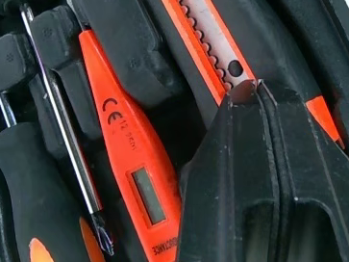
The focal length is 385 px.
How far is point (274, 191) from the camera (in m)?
0.060
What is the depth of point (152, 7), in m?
0.116
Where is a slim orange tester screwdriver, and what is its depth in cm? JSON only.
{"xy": [126, 141], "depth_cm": 11.3}
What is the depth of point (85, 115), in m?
0.123
